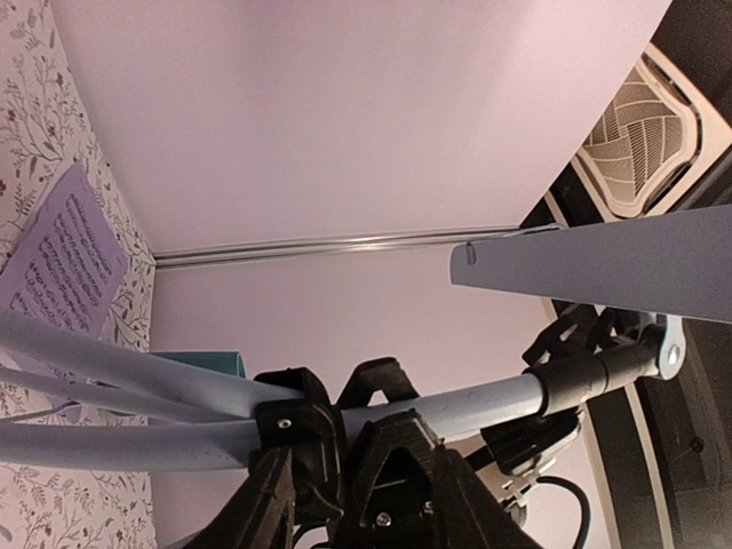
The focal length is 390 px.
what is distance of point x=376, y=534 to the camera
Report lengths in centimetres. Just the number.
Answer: 14.1
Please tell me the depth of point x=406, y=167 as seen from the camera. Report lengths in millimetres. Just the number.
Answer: 745
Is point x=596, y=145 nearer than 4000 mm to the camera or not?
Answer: Yes
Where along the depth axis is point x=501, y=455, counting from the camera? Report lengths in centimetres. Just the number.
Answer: 17.6
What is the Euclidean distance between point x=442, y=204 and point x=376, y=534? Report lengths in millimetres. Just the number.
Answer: 799
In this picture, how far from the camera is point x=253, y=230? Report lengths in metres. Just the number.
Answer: 0.828
